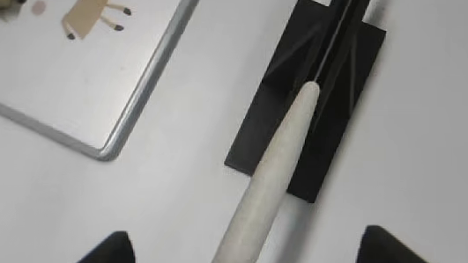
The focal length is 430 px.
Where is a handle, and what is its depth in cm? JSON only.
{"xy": [243, 241], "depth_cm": 19.6}
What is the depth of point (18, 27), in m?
0.353
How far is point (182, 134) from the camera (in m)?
0.352
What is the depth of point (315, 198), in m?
0.345
